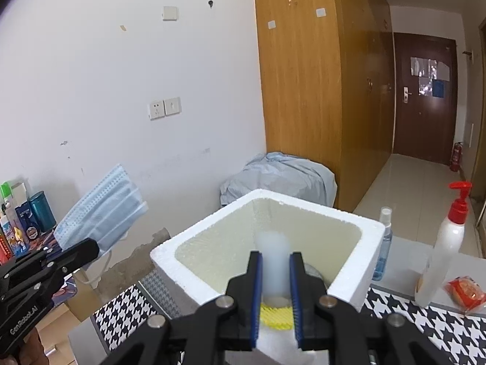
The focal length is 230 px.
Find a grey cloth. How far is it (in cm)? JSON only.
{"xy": [279, 173], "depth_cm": 139.7}
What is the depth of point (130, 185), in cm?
16.1
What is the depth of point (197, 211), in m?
1.293
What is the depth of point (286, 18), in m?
1.097
